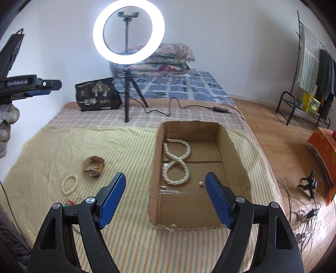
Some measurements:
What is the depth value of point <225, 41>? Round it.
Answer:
109 cm
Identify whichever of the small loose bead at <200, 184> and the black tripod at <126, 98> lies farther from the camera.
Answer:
The black tripod
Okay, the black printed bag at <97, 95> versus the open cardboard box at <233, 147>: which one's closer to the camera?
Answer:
The open cardboard box
